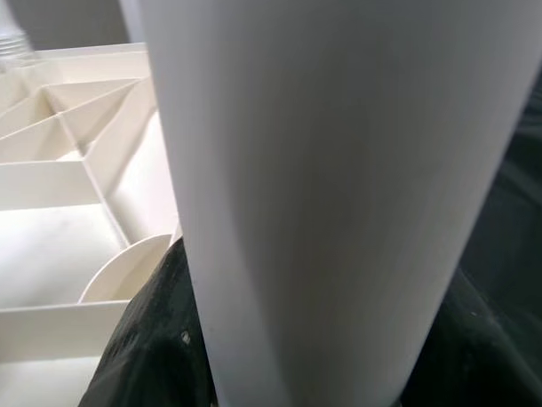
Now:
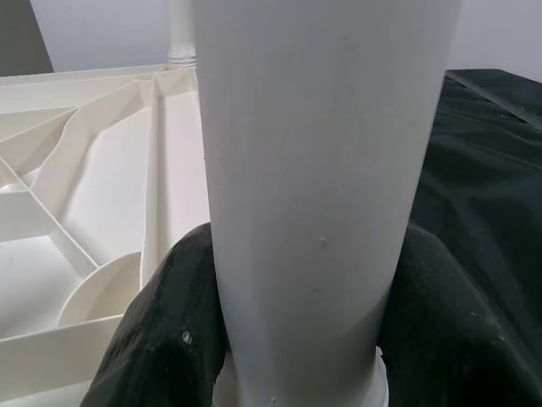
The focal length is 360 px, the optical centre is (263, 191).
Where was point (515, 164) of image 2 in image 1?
out of view
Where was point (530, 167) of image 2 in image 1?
out of view
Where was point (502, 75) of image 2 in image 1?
out of view
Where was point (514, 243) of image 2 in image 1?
out of view
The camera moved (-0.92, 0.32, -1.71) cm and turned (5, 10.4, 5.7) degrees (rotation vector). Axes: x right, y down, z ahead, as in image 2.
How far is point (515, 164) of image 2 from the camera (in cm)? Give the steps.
In image 1: out of view, so can't triangulate
Depth ≈ 30.0 cm
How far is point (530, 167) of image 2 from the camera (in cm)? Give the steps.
In image 1: out of view, so can't triangulate
Depth ≈ 29.5 cm
